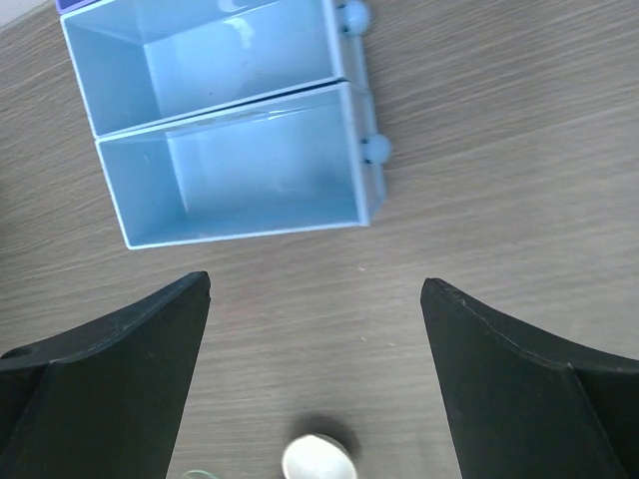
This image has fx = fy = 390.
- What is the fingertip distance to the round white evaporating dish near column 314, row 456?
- About 24.8 centimeters.
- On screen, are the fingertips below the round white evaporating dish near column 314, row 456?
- No.
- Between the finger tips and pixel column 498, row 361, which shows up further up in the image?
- The finger tips.
